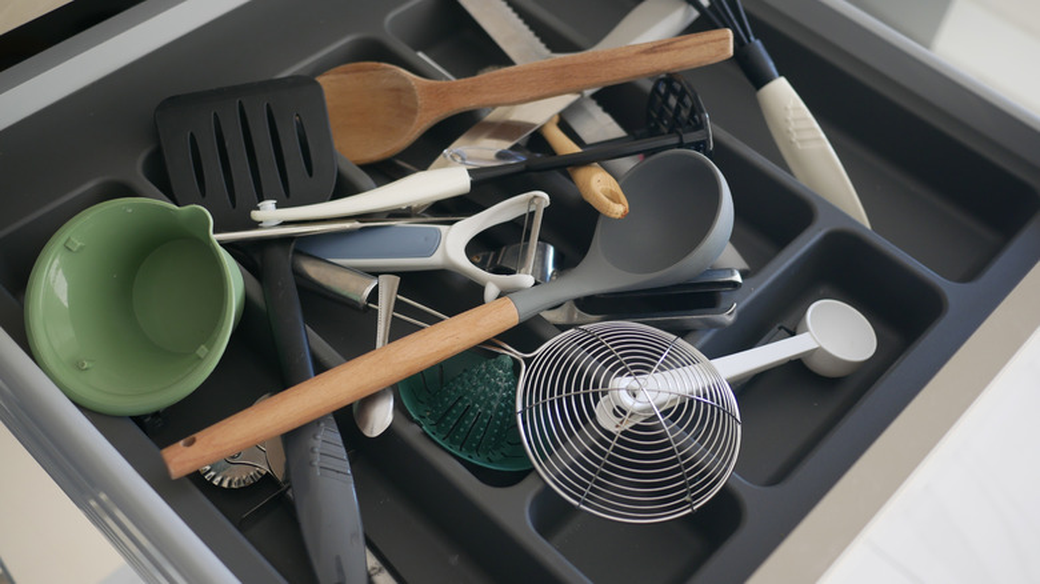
* **larger physical object the white measuring scoop or the wooden spoon handle at (339, 386):** the wooden spoon handle
* **the metal wire basket measured width:** 112 mm
* **the green plastic bowl at (132, 304) width:** 109 mm
